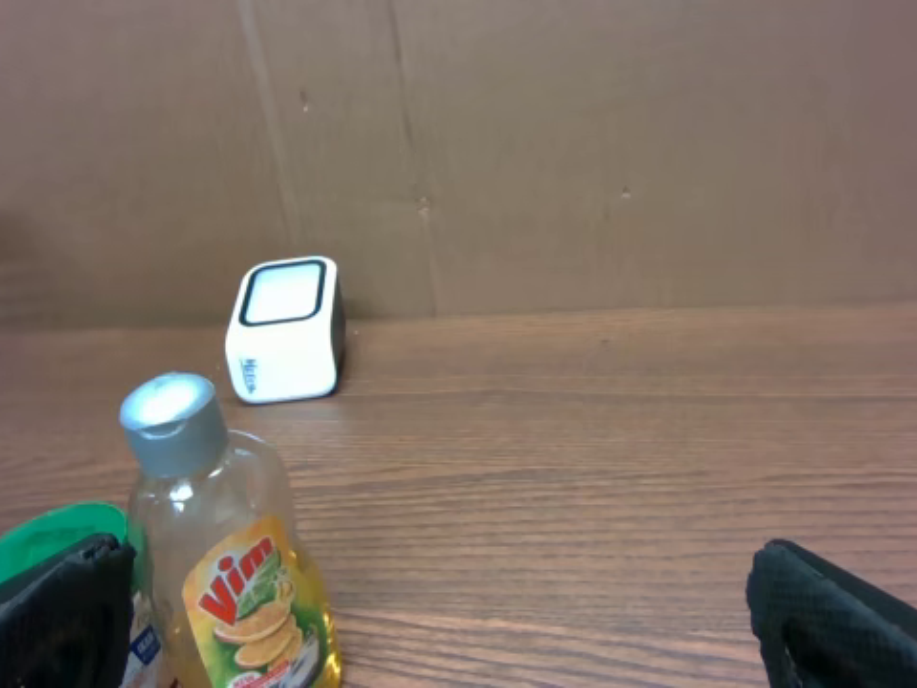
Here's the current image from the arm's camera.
Input: What distance is the bottle at pixel 224,570 from the robot's fingertips in mm?
Output: 157
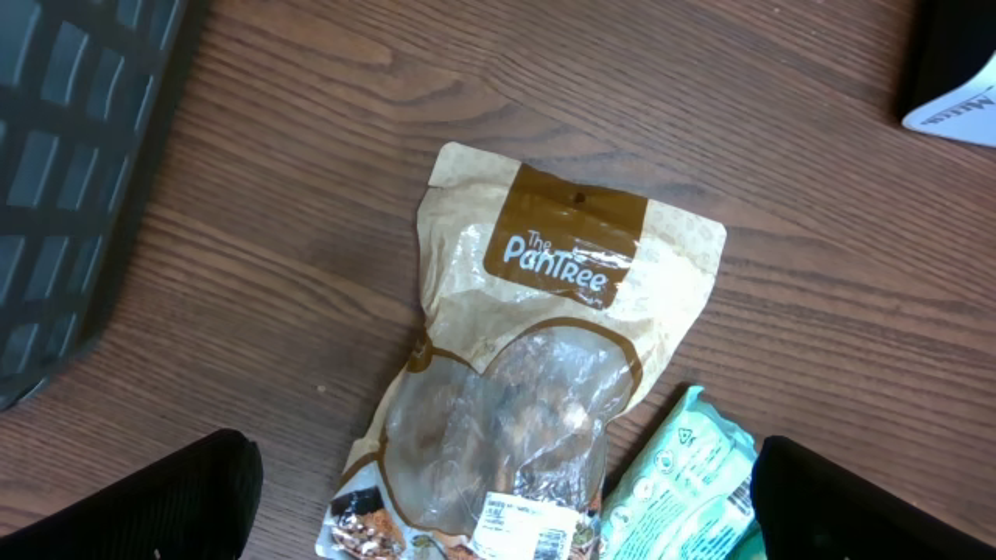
Input: What distance is the snack pouch at pixel 568,266 from the robot's fingertips in mm?
Output: 165
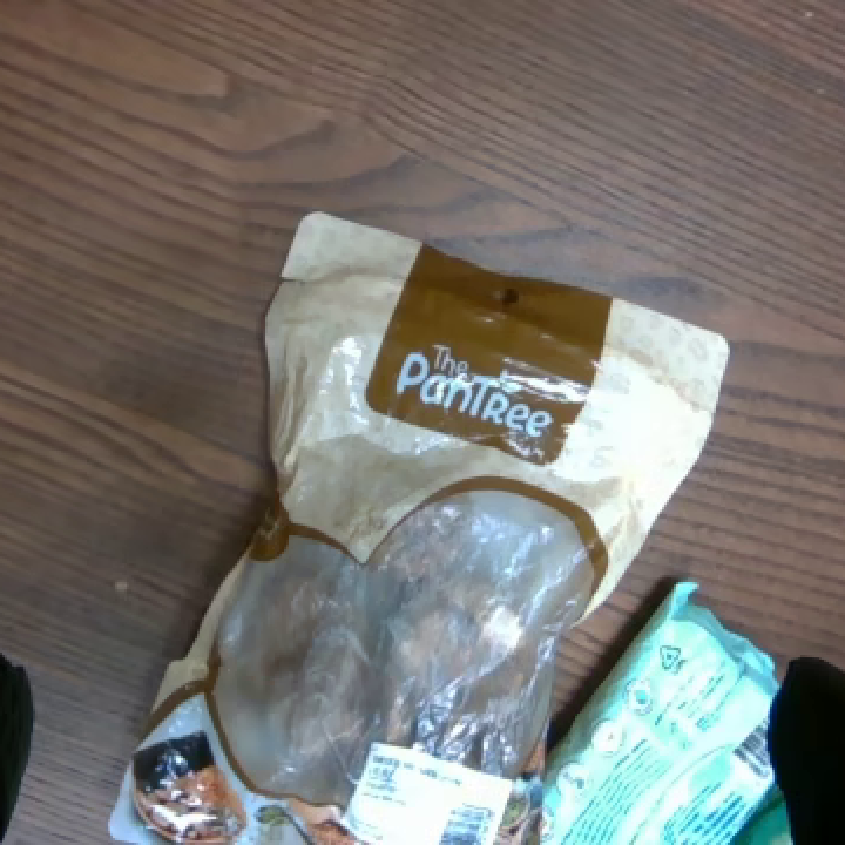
Input: What distance is the brown Pantree pouch at pixel 494,407 from the robot's fingertips in mm?
Output: 164
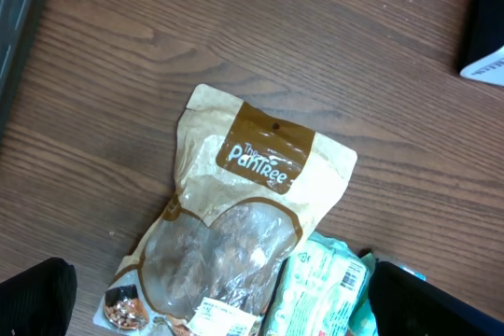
Input: What distance is the brown Pantree snack bag at pixel 261,171 from the robot's fingertips in mm?
Output: 164
